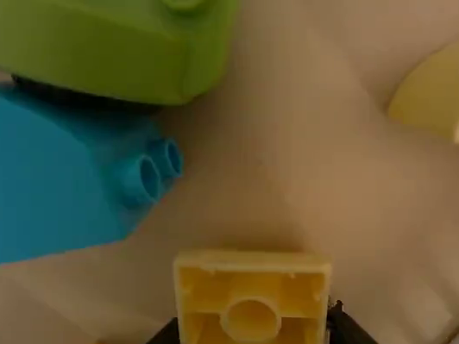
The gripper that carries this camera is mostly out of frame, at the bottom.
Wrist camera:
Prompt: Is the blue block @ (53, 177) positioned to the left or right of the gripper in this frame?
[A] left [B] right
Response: A

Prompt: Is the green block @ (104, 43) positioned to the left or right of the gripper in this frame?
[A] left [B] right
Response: A

